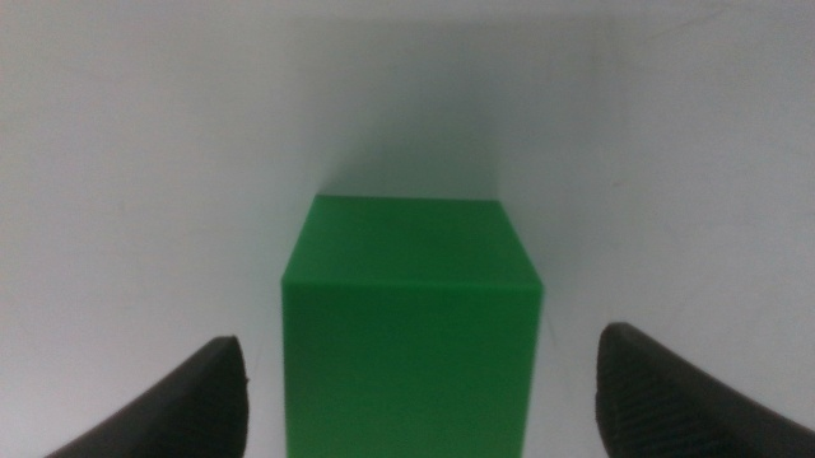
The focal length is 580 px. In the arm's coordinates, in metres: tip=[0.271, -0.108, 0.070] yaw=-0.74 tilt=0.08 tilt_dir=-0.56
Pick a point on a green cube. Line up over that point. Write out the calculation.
Green cube: pixel (410, 325)
Going straight down, the gripper lands at: (426, 379)
Error right in the image ≈ -0.002 m
Error up in the image ≈ 0.014 m
Image right, in the arm's axes = (cos(yaw), sin(yaw)) = (cos(-0.74), sin(-0.74)) = (0.738, -0.674)
Image up, in the arm's axes = (-sin(yaw), cos(yaw)) = (0.674, 0.738)
Move = error right * image right + error up * image up = -0.002 * (0.738, -0.674) + 0.014 * (0.674, 0.738) = (0.008, 0.012) m
Target = tip + move = (0.271, -0.108) + (0.008, 0.012) = (0.279, -0.096) m
Length of the move = sqrt(0.008^2 + 0.012^2) = 0.014 m
Already lined up (within 0.02 m)? 0.014 < 0.02, so yes
